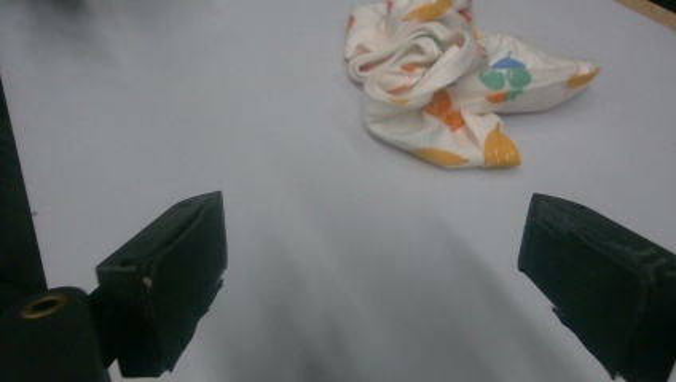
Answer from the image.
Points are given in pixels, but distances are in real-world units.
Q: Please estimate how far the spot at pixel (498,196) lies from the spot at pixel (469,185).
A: 1.6 centimetres
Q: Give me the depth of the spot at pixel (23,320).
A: 5.4 centimetres
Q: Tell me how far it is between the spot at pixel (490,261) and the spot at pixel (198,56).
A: 22.8 centimetres
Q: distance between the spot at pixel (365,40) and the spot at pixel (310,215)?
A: 14.3 centimetres
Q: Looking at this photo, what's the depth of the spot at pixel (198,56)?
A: 24.3 centimetres
